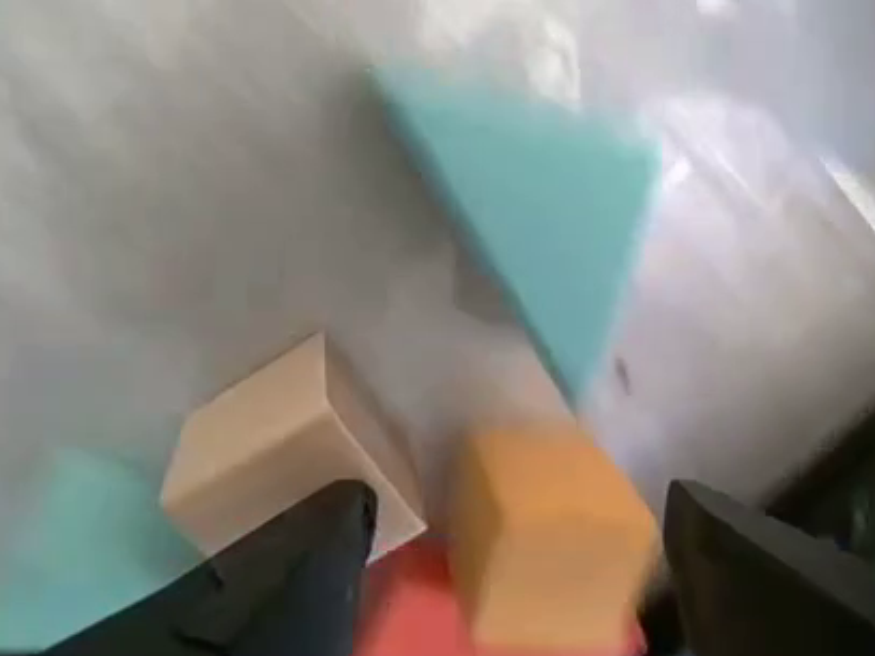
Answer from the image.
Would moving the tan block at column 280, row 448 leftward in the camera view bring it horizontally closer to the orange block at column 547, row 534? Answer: No
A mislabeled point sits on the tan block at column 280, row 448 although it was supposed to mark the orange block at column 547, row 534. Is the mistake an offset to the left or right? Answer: Left
